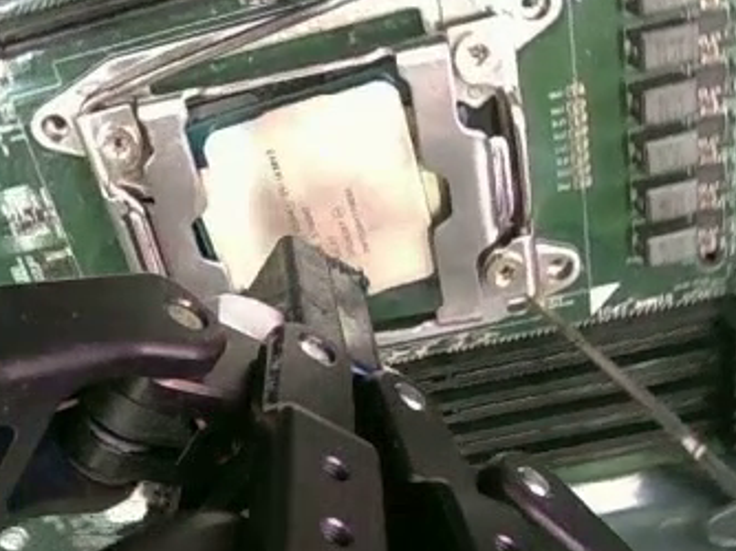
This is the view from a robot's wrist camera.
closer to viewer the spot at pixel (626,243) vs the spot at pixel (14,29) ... the spot at pixel (14,29)
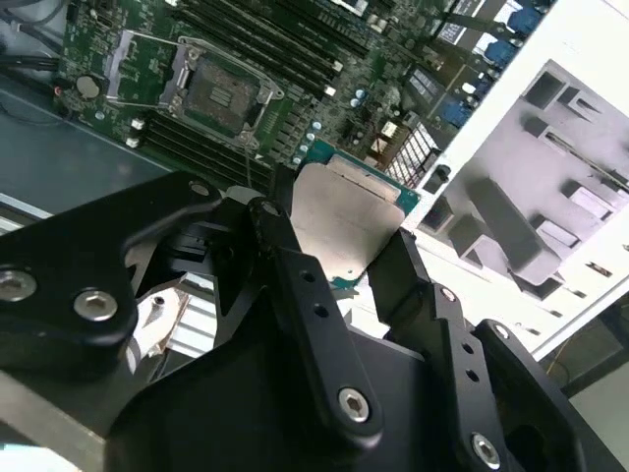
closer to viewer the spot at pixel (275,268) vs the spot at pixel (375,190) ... the spot at pixel (275,268)
